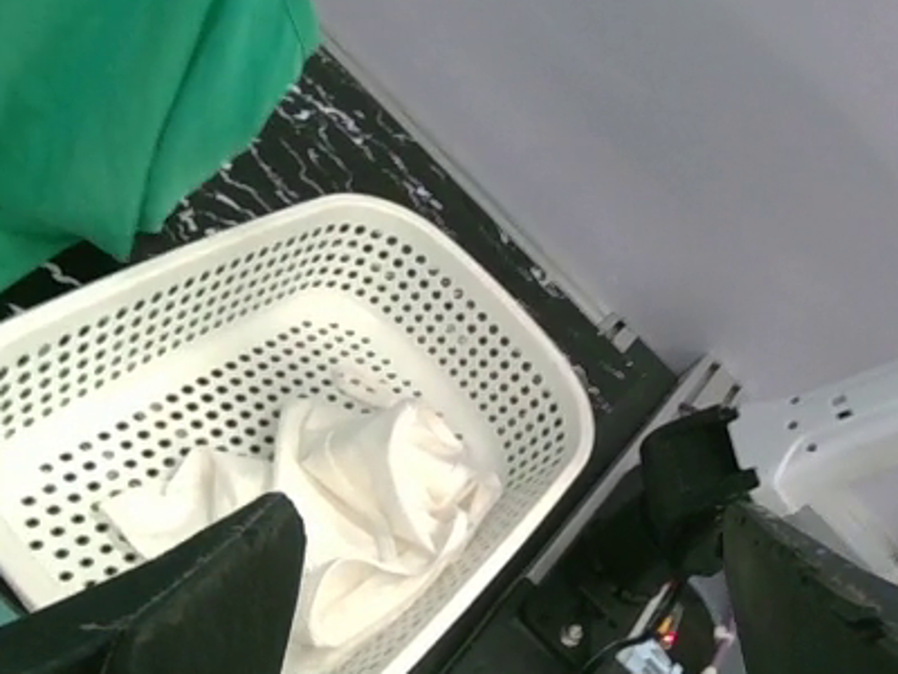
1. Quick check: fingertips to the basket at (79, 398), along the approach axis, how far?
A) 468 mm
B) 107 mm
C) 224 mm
C) 224 mm
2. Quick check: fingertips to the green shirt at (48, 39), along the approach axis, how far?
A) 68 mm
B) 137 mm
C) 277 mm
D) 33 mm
C) 277 mm
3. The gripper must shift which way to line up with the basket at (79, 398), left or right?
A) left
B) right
A) left
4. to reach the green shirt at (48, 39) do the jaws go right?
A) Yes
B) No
B) No
